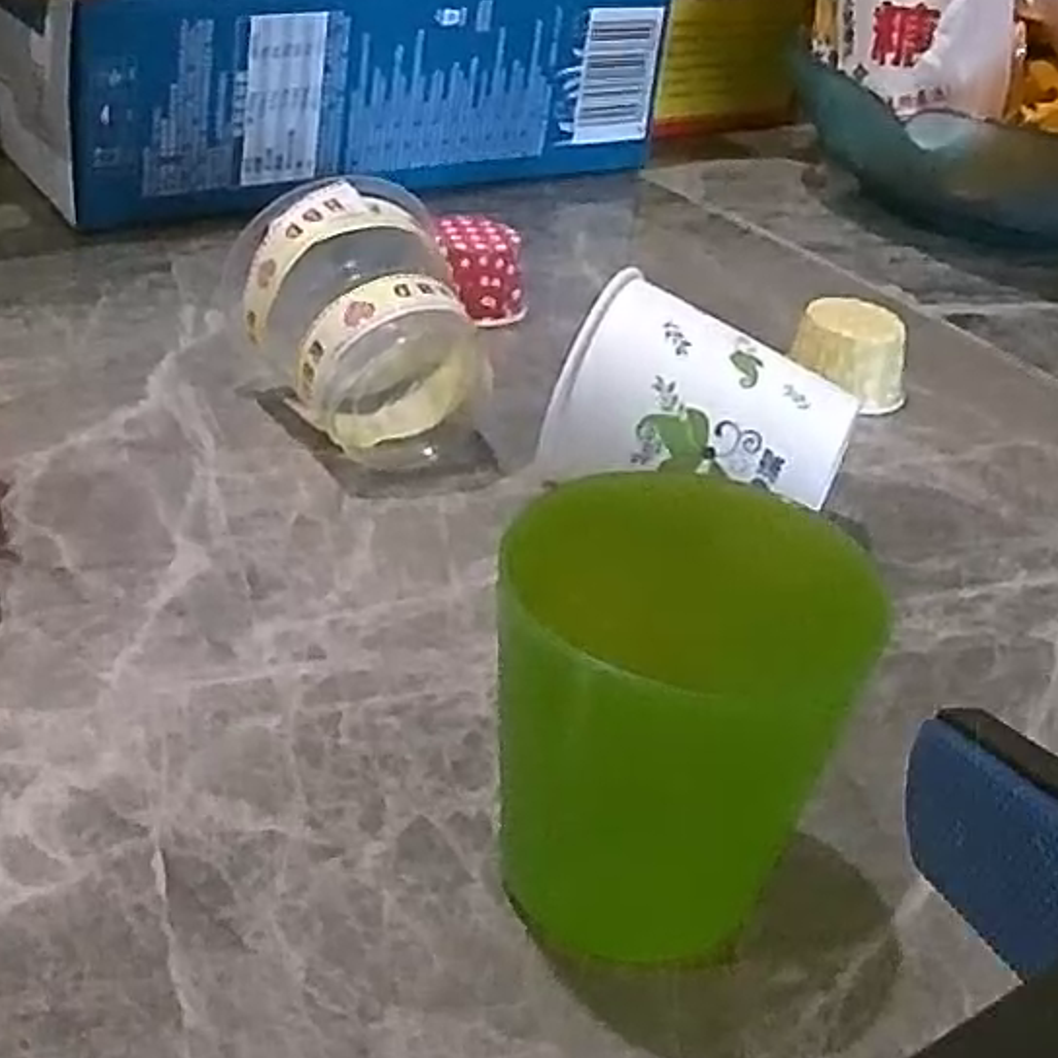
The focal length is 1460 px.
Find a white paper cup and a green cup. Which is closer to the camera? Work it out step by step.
White paper cup: pixel (668, 384), depth ≈ 40.1 cm
Green cup: pixel (689, 629), depth ≈ 29.0 cm
Depths: 29.0 < 40.1
Closer: green cup
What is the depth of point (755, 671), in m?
0.28
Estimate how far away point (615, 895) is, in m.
0.27
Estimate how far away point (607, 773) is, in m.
0.25
